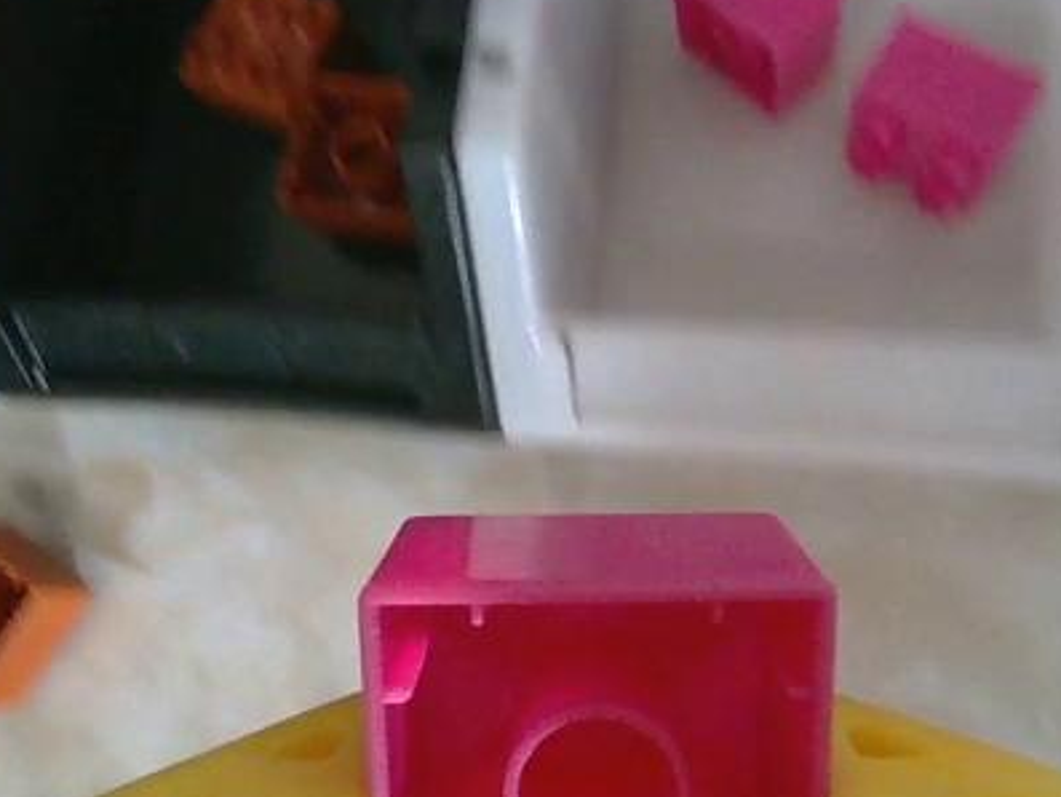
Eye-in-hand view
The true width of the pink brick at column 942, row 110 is 3.1 centimeters.
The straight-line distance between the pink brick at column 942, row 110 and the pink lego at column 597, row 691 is 16.7 centimeters.
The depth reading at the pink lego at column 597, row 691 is 7.1 centimeters.
